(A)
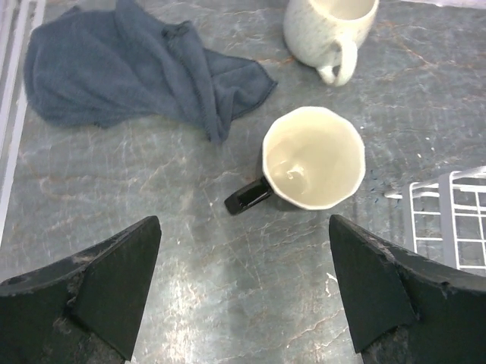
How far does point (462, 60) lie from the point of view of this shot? 15.6 in
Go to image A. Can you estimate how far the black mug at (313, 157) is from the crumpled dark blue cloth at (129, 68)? 8.7 in
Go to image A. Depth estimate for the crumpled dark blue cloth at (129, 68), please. 12.7 in
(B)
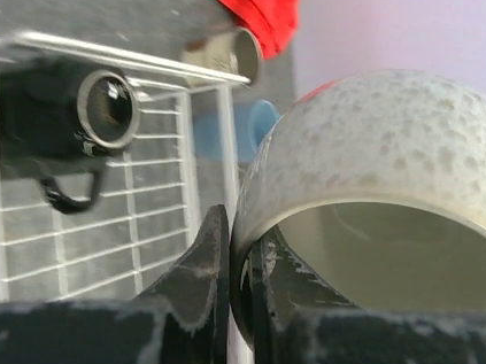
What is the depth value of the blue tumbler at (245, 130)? 21.0 in
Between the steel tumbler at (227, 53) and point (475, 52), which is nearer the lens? The steel tumbler at (227, 53)
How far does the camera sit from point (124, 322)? 1.5 in
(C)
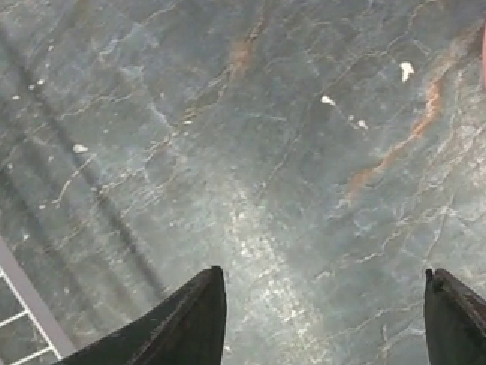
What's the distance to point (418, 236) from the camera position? 13.4 in
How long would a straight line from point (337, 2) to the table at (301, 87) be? 2.0 in
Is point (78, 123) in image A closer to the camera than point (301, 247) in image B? No
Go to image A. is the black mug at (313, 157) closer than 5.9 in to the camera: No
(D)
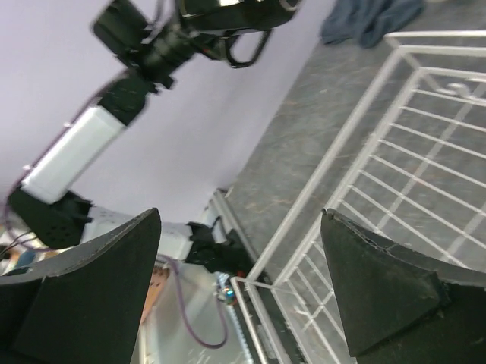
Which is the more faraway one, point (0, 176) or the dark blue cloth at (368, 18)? Point (0, 176)
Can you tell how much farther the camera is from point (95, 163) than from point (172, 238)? 8.8 in
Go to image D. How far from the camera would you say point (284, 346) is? 19.0 in
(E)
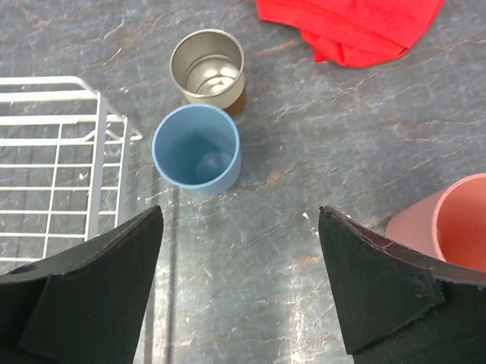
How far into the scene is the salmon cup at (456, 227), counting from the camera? 11.4 in
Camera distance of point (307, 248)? 13.2 in
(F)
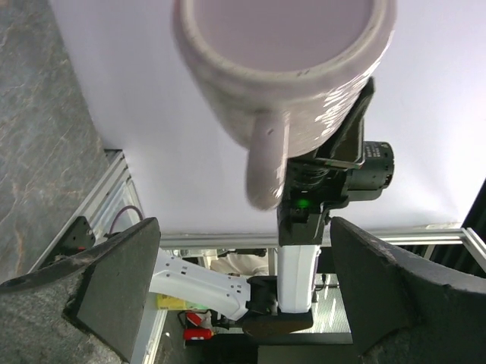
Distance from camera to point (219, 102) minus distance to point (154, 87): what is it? -19.8 in
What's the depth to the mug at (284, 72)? 4.6 in
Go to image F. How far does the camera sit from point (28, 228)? 17.1 in
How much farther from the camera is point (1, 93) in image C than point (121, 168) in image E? 3.2 in
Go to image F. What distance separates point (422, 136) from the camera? 26.1 in
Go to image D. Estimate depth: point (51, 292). 2.5 in
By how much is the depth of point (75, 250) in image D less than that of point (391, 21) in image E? 9.8 in
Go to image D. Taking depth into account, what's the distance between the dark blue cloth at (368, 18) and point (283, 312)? 22.8 in
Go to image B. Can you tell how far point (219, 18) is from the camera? 26.2 in
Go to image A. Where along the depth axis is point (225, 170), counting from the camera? 13.3 in
